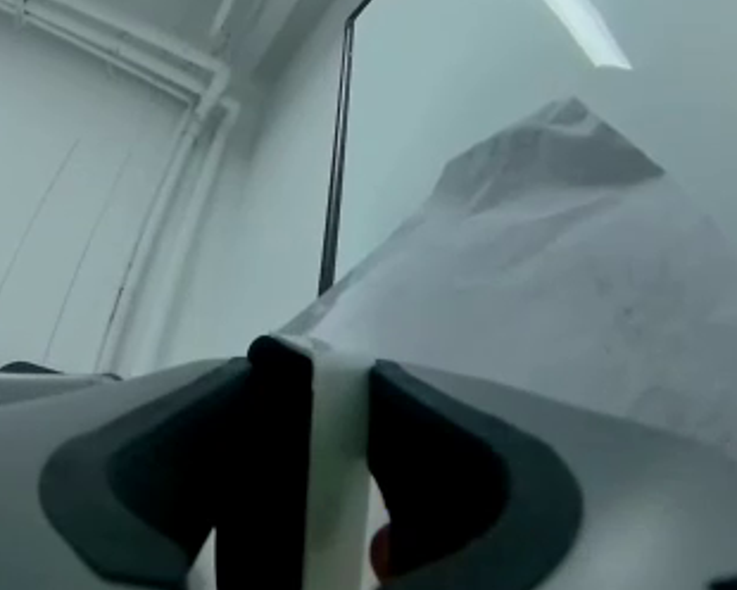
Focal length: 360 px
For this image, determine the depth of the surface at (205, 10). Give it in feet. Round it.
6 ft
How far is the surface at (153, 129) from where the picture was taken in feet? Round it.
6 ft
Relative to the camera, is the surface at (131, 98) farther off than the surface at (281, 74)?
no
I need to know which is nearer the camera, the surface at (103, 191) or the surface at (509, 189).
the surface at (509, 189)
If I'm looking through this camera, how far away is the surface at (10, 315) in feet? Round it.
4 ft
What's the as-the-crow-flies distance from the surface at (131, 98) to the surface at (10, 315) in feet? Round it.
5 ft
